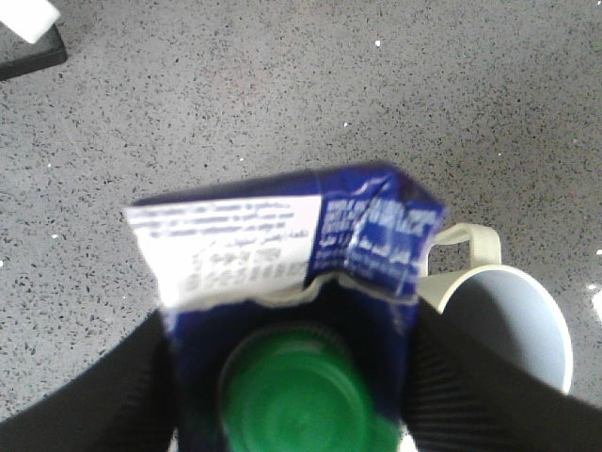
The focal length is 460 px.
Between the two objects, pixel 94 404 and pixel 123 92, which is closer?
pixel 94 404

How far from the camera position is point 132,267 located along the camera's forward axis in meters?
0.291

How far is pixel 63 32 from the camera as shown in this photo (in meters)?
0.309

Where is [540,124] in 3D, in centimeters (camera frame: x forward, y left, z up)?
(39.2, -20.1, 6.8)

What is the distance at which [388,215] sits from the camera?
3.35 inches

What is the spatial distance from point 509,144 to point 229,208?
14.06 inches

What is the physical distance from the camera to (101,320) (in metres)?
0.279

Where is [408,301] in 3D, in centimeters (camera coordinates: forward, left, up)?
(9.2, -2.1, -1.9)

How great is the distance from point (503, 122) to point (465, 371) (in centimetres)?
34.9

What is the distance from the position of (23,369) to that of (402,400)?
24.8 centimetres

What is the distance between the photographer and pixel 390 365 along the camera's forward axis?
0.098m

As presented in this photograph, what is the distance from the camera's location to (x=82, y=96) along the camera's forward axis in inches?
11.95

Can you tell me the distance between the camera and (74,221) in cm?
28.7

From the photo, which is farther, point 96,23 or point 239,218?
point 96,23

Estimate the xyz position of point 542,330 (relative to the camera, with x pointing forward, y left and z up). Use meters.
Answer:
(0.252, -0.130, -0.068)

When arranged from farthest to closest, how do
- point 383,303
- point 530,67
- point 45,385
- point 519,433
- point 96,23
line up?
1. point 530,67
2. point 96,23
3. point 45,385
4. point 383,303
5. point 519,433

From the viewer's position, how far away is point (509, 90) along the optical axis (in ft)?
1.286

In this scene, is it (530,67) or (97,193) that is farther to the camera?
(530,67)

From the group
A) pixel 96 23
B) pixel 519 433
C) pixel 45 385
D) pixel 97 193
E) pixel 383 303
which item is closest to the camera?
pixel 519 433

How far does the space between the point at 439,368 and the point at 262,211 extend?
4.4 cm

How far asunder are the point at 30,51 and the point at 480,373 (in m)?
0.319

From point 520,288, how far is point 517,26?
263 millimetres

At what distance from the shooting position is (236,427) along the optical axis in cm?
8.5
